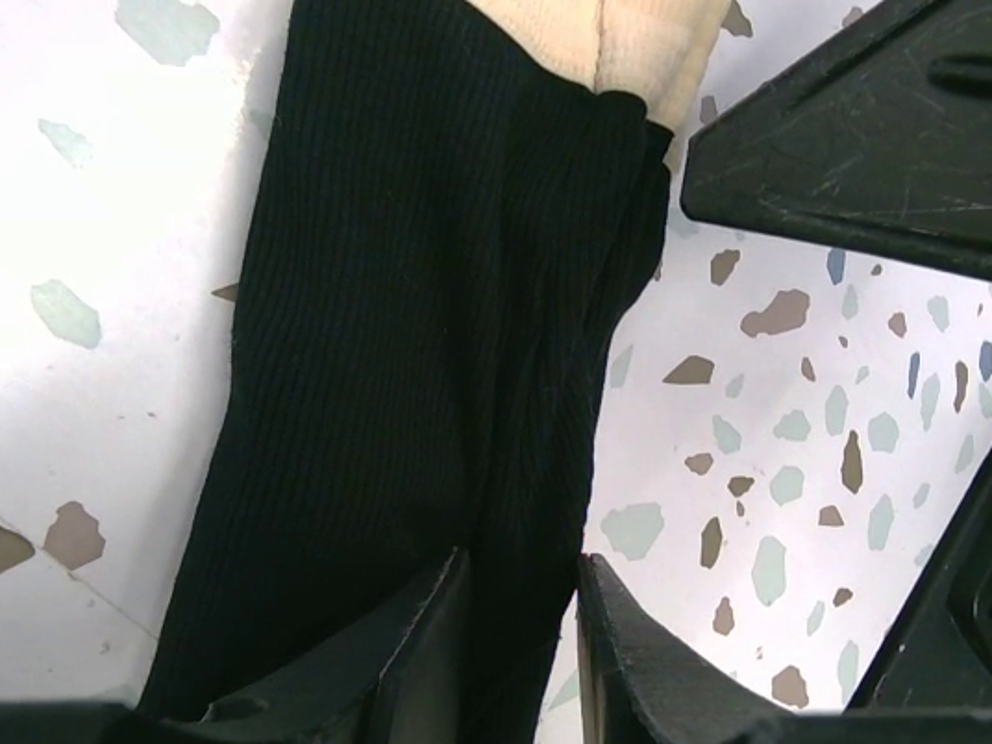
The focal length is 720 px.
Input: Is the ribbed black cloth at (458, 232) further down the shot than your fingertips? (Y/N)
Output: N
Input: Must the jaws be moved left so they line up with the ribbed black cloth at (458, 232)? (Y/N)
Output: Y
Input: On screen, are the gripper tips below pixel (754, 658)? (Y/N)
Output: N
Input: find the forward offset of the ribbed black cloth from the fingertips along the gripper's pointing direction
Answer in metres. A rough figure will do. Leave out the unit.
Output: 0.04
